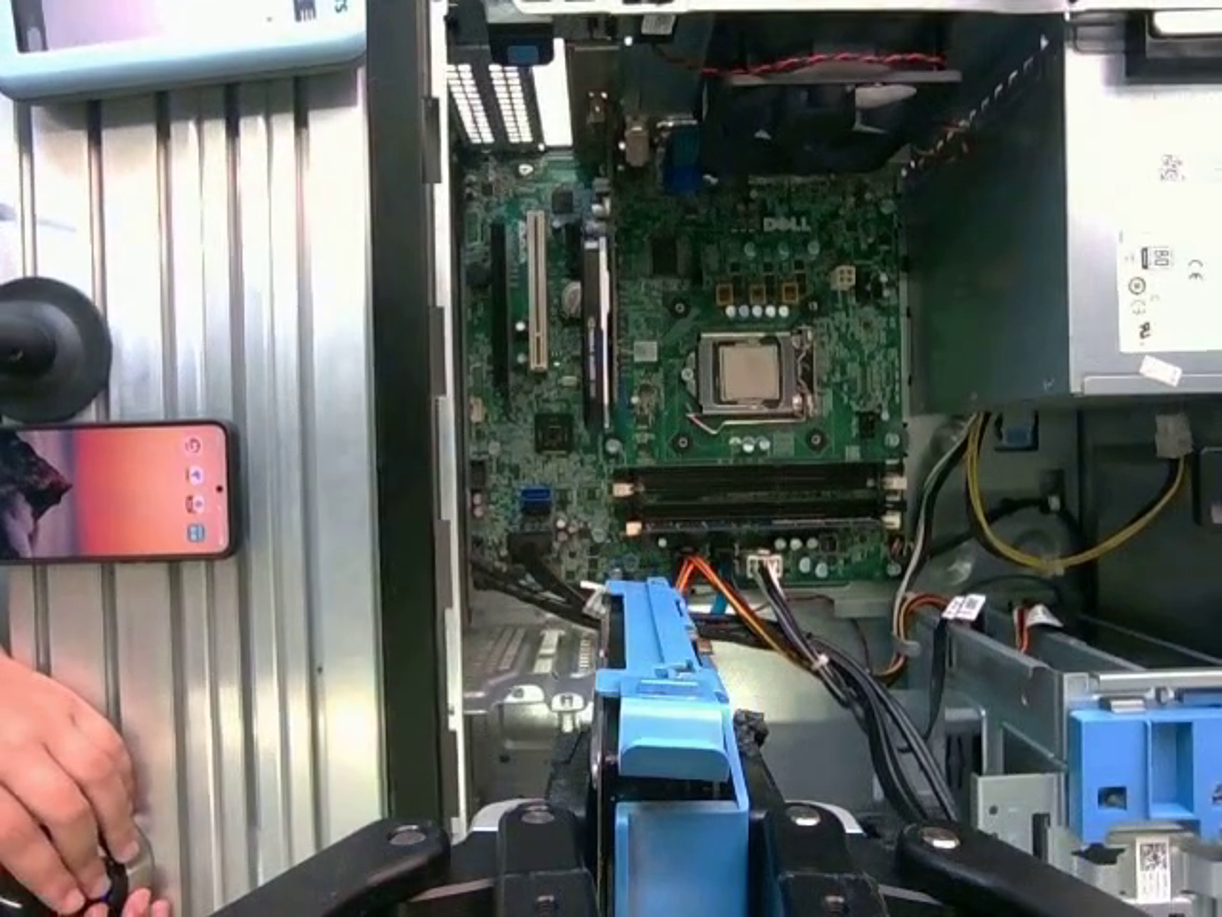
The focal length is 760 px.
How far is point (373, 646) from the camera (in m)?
0.44
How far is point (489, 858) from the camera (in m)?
0.11
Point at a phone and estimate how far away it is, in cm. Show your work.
Position in the image: (90, 491)
Edge pixels: (117, 422), (120, 560)
Size in the image = sqrt((120 - 117)**2 + (560 - 422)**2) = 138 px
Actual size ~ 7.8 cm
Depth = focal length * actual size / size in the image = 760 * 7.8 / 138 = 43.0 cm
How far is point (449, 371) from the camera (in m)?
0.27
